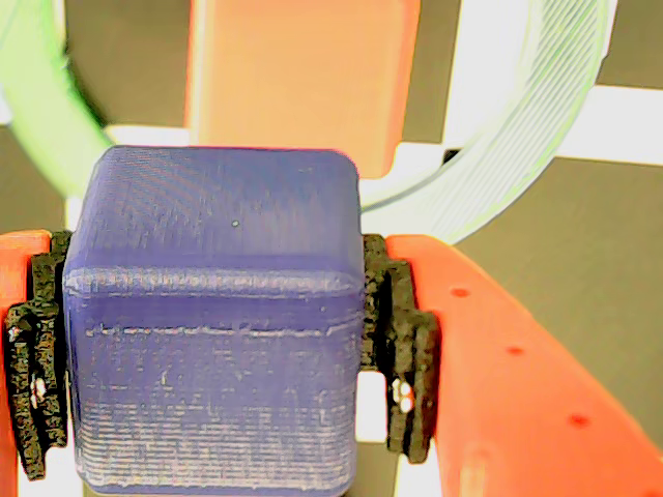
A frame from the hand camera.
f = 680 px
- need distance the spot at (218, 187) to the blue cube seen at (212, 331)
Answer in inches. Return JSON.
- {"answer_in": 1.0}
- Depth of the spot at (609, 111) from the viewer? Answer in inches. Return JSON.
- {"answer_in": 8.8}
